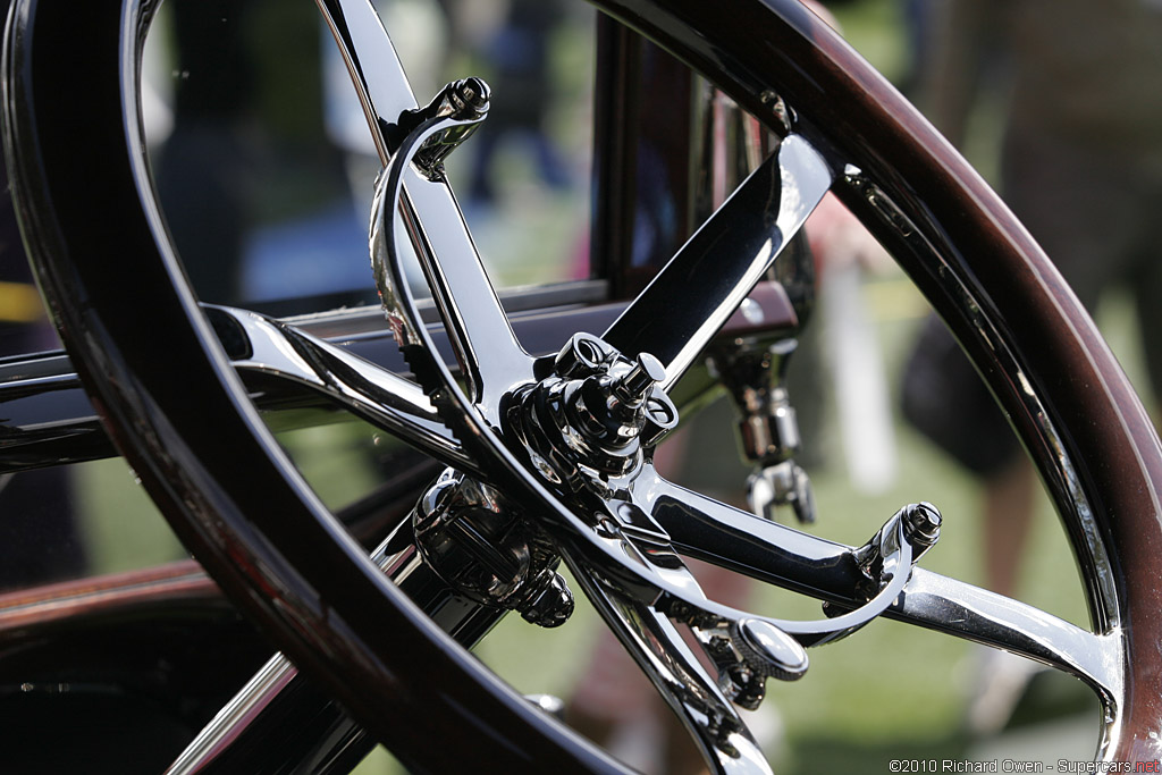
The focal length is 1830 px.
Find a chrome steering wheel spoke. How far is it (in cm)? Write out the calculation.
Pixel: (842, 586)
Endpoints: (640, 495), (1121, 670)
Apparent span = √((1121 − 640)² + (670 − 495)²) = 512 px
Real span ≈ 16.1 cm
Depth = focal length × real span / apparent span = 1830 × 16.1 / 512 = 57.5 cm
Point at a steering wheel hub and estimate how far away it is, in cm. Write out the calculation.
Pixel: (591, 415)
Endpoints: (527, 451), (665, 376)
Apparent span = √((665 − 527)² + (451 − 376)²) = 157 px
Real span ≈ 4.7 cm
Depth = focal length × real span / apparent span = 1830 × 4.7 / 157 = 54.8 cm
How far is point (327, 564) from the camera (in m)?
0.458
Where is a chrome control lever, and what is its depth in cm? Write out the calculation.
Pixel: (766, 426)
Endpoints: (744, 342), (799, 521)
Apparent span = √((799 − 744)² + (521 − 342)²) = 187 px
Real span ≈ 8.4 cm
Depth = focal length × real span / apparent span = 1830 × 8.4 / 187 = 82.2 cm
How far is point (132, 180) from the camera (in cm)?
47.9
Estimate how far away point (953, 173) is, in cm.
66.7
